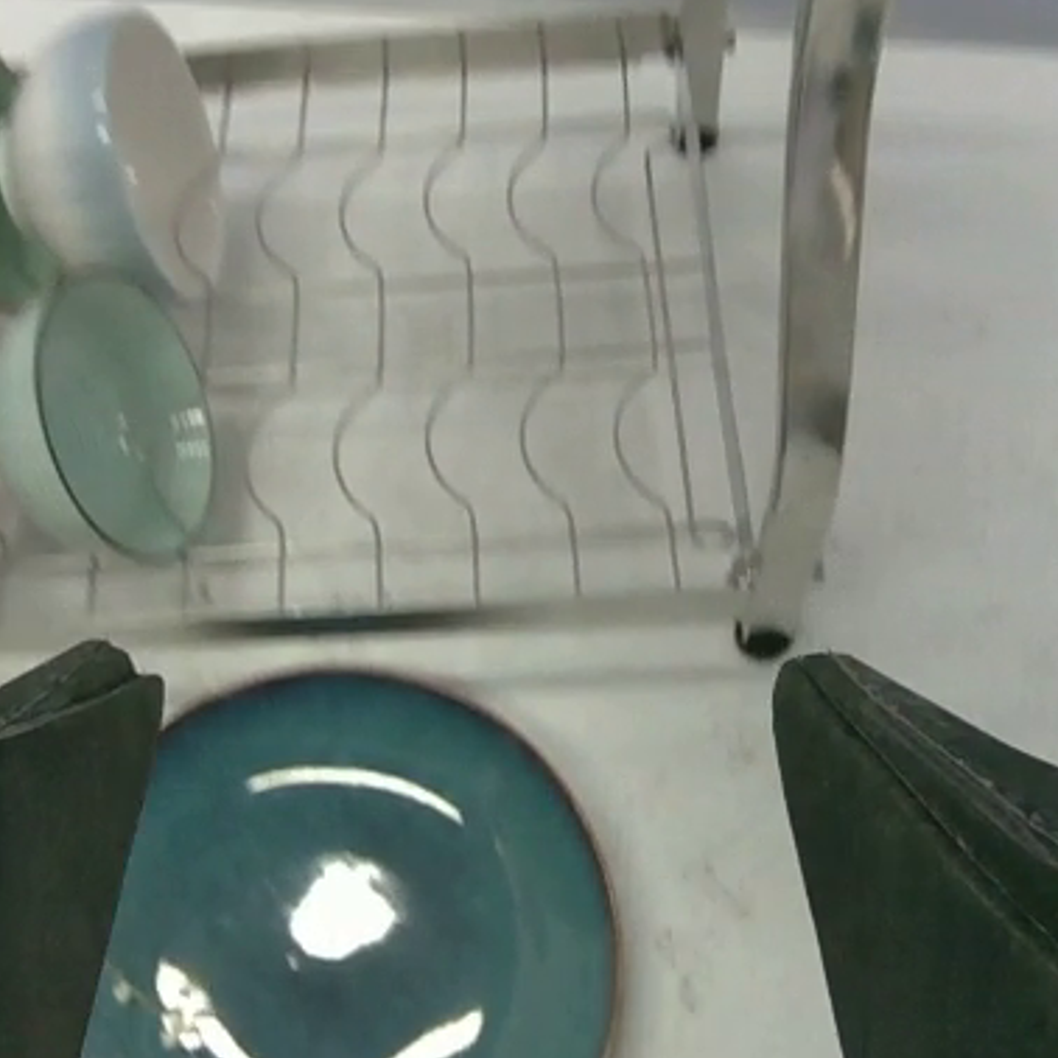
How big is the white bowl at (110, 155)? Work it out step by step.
Physical size ≈ 9.9 cm
Edges: (96, 17), (118, 271)
Size in pixels = √((118 − 96)² + (271 − 17)²) = 255 px
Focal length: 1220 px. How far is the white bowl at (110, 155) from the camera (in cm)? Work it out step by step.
Distance = focal length × physical size ÷ size in pixels = 1220 × 9.9 ÷ 255 = 47.4 cm
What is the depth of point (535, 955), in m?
0.432
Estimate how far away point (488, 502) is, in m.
0.530
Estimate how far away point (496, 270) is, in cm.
58.2
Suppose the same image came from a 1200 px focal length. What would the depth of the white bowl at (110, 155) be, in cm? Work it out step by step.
Distance = focal length × physical size ÷ size in pixels = 1200 × 9.9 ÷ 255 = 46.6 cm
